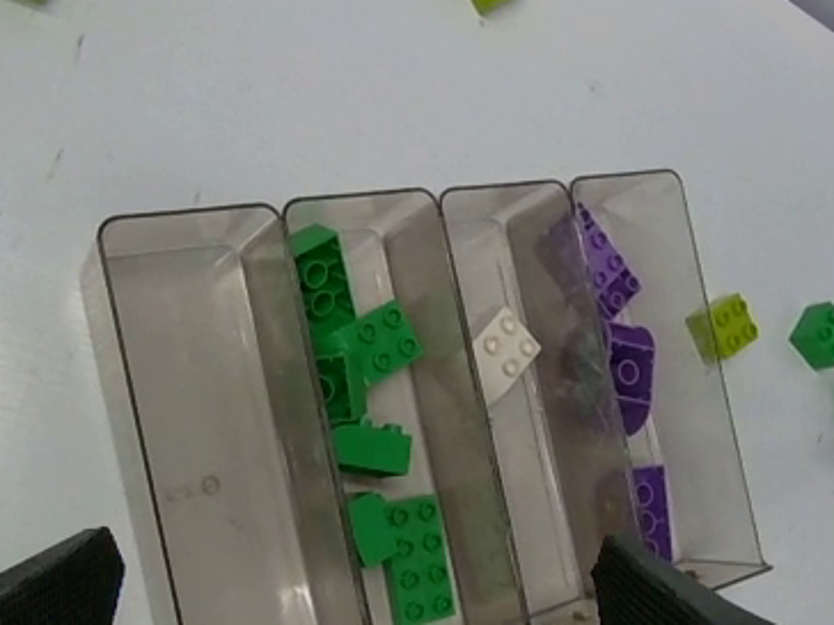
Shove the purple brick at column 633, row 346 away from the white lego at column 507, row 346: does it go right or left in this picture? Right.
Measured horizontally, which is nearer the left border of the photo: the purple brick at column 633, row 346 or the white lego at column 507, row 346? The white lego.
